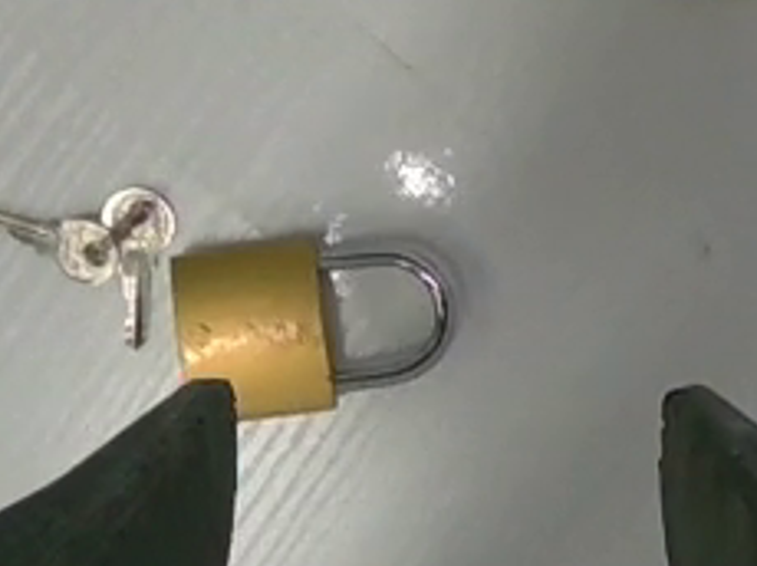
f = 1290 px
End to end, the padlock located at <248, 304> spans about 0.06 meters.
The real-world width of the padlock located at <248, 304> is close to 0.04 meters.
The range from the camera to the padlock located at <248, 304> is 0.27 meters.
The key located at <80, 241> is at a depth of 0.28 meters.
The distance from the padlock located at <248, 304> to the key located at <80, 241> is 0.04 meters.
